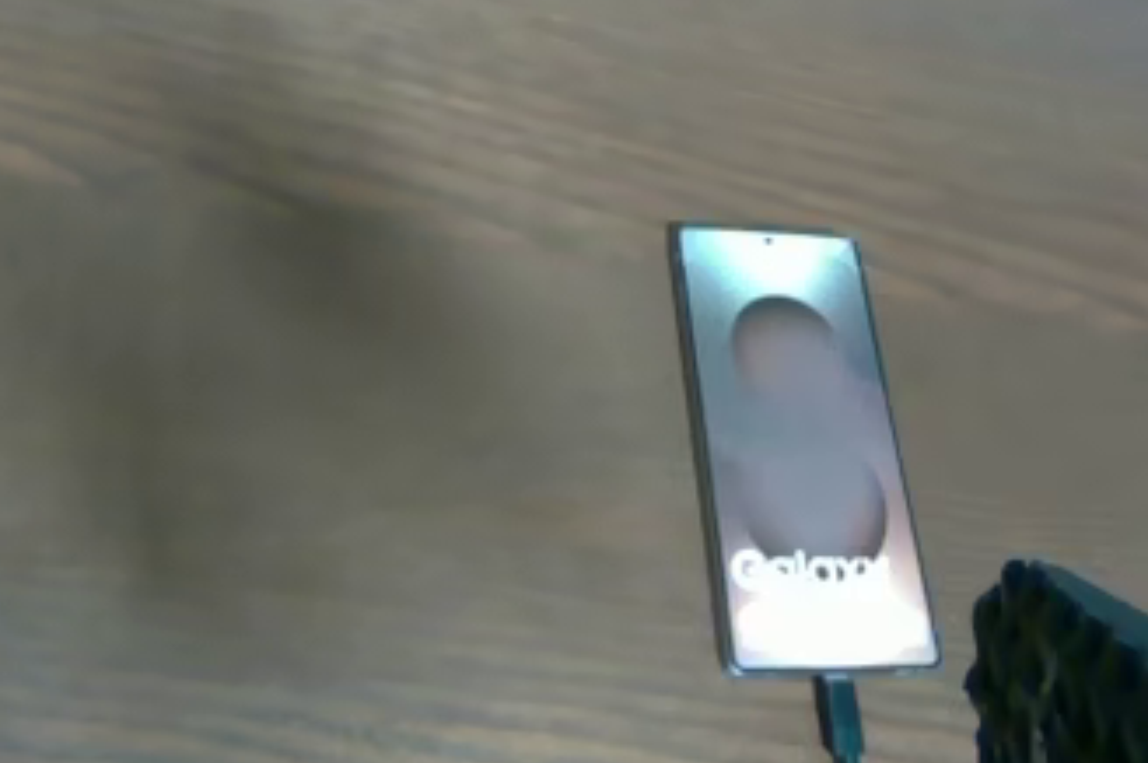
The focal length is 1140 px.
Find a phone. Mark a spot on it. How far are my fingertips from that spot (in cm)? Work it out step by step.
Where the fingertips would meet: at (438, 628), depth ≈ 9.5 cm
Phone: at (803, 474), depth ≈ 40.1 cm
Ahead = object depth − fingertip depth = 40.1 − 9.5 = 30.6 cm
Right of the fingertips ≈ 12.5 cm
Down from the fingertips ≈ 5.4 cm
Distance = √(ahead² + right² + down²) = √(30.6² + 12.5² + 5.4²) = 33.5 cm
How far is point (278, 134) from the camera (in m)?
0.419
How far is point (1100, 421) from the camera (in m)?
0.450
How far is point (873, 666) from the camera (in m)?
0.377
